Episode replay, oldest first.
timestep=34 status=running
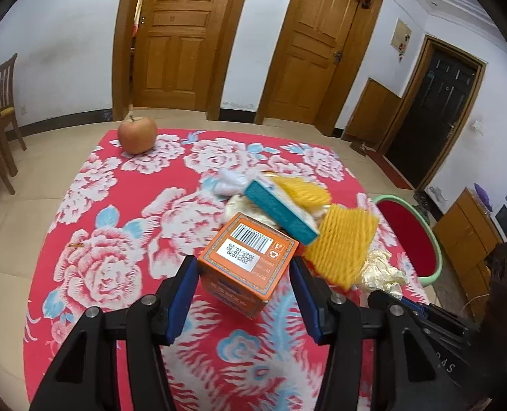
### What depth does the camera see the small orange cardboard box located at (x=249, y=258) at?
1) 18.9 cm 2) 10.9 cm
2) 10.9 cm

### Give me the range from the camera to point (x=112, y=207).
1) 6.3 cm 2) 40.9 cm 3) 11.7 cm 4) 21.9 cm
4) 21.9 cm

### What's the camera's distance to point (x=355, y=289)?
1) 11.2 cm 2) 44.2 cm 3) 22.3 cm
3) 22.3 cm

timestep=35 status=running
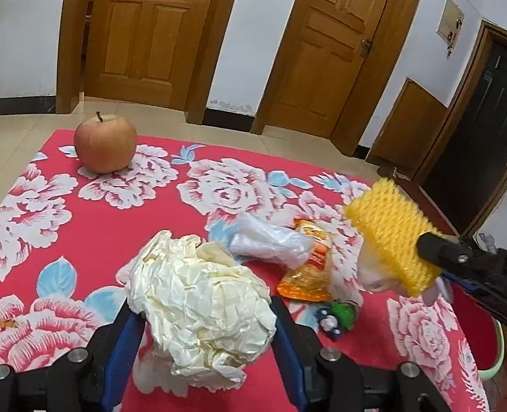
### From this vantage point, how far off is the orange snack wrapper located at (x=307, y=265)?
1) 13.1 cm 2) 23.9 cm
2) 23.9 cm

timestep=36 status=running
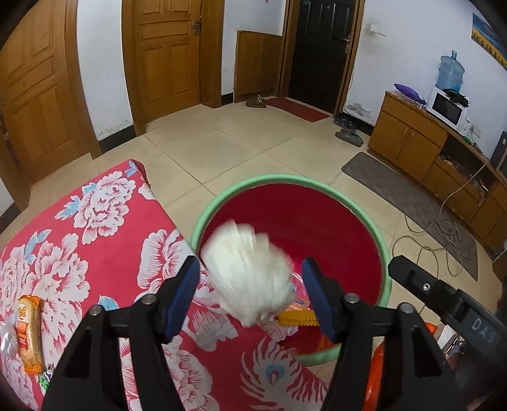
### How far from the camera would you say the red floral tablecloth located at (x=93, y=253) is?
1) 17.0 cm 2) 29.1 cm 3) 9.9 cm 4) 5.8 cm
1) 17.0 cm

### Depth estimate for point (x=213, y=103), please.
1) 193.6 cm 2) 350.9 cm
1) 193.6 cm

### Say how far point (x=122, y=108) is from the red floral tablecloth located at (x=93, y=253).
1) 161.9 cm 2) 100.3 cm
1) 161.9 cm

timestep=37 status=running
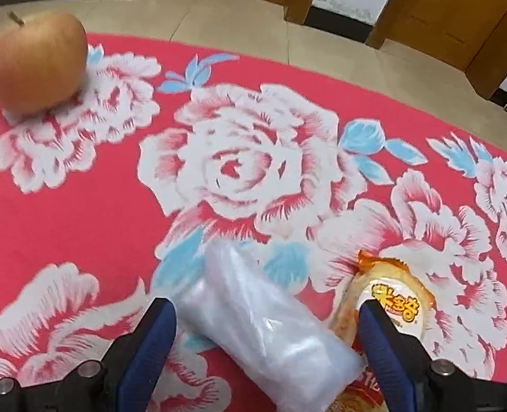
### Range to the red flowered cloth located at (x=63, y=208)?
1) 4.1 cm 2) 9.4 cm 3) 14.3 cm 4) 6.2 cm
3) 14.3 cm

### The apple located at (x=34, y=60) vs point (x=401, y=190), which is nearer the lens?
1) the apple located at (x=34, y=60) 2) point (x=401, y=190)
1) the apple located at (x=34, y=60)

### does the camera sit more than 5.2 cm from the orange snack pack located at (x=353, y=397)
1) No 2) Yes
2) Yes

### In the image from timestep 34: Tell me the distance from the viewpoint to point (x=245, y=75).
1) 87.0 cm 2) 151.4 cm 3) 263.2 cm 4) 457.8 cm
2) 151.4 cm

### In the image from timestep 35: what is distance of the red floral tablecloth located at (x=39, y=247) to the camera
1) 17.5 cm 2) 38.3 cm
1) 17.5 cm

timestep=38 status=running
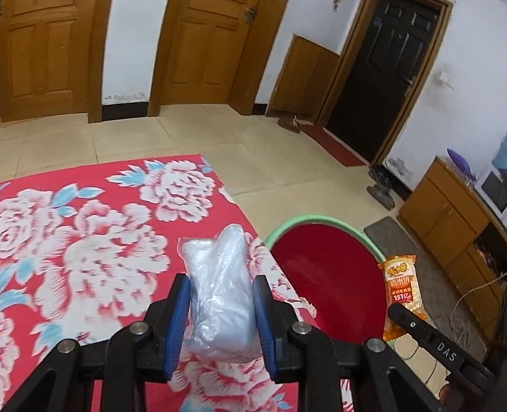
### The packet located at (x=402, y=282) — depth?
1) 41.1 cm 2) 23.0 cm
2) 23.0 cm

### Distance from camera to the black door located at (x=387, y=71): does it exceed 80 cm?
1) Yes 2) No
1) Yes

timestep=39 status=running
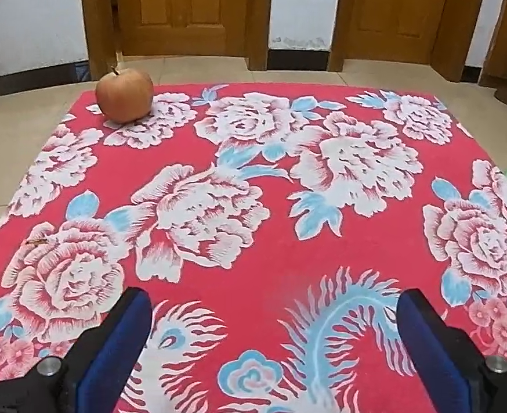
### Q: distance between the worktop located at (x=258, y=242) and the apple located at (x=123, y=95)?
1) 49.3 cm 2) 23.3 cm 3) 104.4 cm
2) 23.3 cm

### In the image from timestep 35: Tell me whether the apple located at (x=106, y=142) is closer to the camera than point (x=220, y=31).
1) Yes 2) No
1) Yes

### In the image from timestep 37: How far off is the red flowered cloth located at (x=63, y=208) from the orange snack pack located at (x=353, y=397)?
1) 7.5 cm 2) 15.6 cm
2) 15.6 cm

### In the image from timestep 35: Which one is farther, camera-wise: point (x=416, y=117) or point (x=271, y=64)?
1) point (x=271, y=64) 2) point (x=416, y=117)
2) point (x=416, y=117)

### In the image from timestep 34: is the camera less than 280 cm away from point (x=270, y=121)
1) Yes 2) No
1) Yes

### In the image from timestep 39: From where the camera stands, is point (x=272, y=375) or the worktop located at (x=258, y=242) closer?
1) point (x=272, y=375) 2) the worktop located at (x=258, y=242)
1) point (x=272, y=375)

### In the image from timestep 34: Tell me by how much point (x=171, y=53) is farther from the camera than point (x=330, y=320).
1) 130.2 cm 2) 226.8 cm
1) 130.2 cm

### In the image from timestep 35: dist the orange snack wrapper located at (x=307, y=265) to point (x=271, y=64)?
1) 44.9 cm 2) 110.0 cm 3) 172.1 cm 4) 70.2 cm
3) 172.1 cm

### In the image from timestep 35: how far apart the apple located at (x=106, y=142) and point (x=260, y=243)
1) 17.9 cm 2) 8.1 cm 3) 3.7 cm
1) 17.9 cm

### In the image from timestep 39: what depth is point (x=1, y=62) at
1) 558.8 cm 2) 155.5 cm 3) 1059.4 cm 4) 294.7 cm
2) 155.5 cm

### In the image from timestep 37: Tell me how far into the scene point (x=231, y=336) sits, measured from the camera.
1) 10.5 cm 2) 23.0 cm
1) 10.5 cm

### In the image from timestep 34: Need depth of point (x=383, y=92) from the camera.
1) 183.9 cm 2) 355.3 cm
1) 183.9 cm

